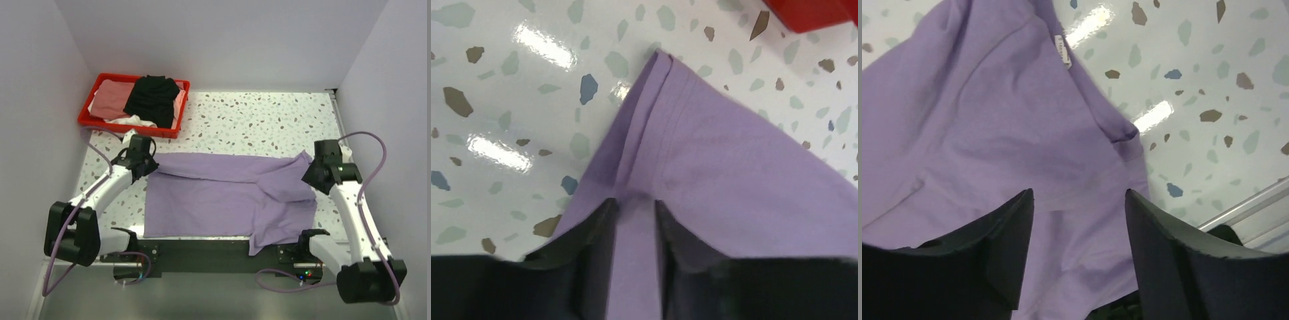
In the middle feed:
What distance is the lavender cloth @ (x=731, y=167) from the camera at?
9in

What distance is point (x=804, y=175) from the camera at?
9in

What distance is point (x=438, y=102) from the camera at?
7in

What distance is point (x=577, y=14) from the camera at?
7in

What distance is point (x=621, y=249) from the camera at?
8in

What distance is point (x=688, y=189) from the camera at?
9in

